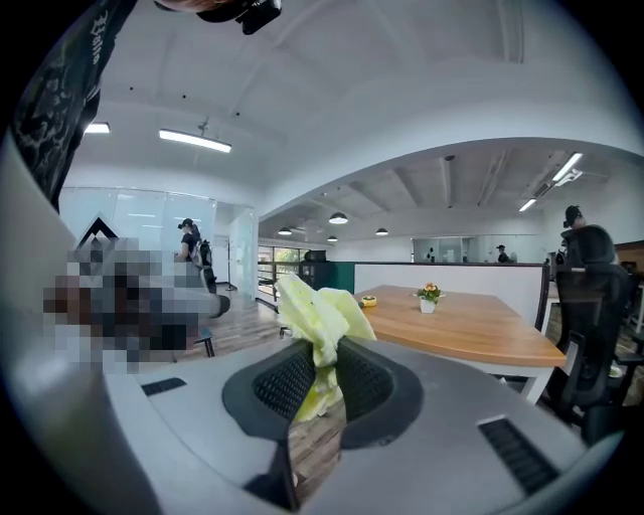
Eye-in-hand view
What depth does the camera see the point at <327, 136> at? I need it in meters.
2.17
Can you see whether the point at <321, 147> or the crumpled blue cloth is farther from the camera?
no crumpled blue cloth in view
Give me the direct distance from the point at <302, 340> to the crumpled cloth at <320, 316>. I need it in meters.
0.02
